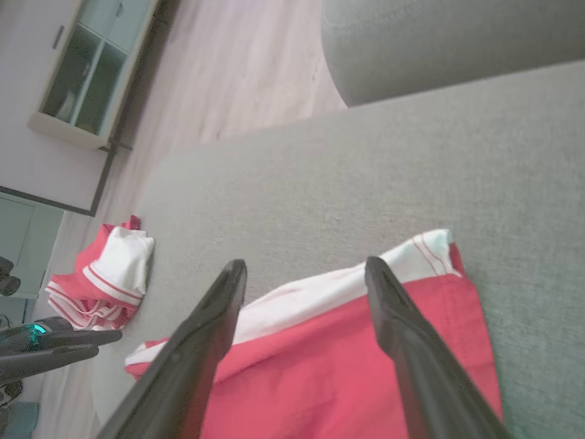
> Check which of the spot at pixel column 328, row 345 and the spot at pixel column 219, row 77 is farther from the camera.
My answer is the spot at pixel column 219, row 77.
> Check which of the spot at pixel column 440, row 372 and the spot at pixel column 370, row 170 is farther from the camera.
My answer is the spot at pixel column 370, row 170.
> Check which of the spot at pixel column 331, row 383 and the spot at pixel column 3, row 109 is farther from the camera.
My answer is the spot at pixel column 3, row 109.
> Give me the range from the camera to the spot at pixel column 135, row 242. (Unit: millimeters)
Roughly 441mm from the viewpoint.
